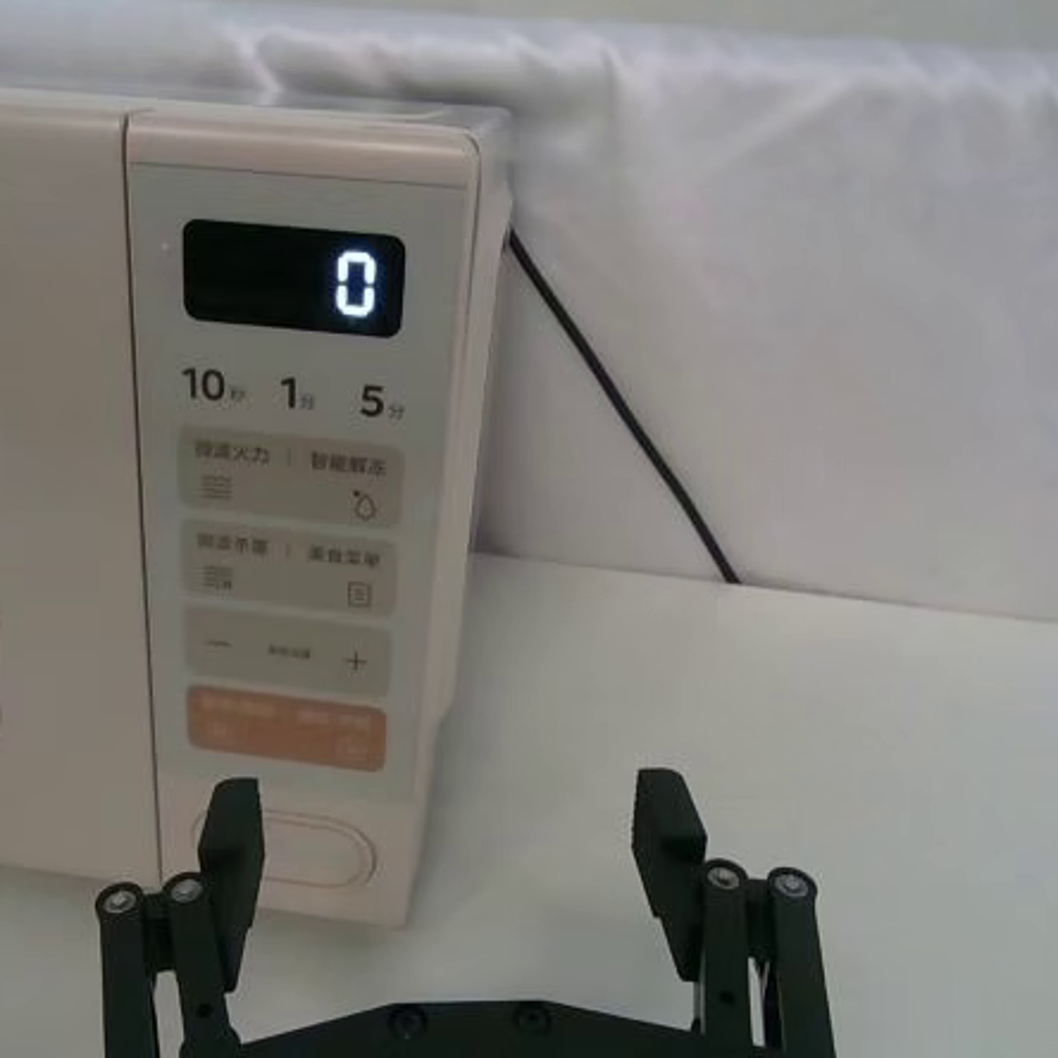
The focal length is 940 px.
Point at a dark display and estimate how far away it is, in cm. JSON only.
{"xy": [249, 272], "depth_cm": 22.5}
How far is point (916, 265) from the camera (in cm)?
47.5
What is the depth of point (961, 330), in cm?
48.4
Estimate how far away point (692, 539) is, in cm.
57.0
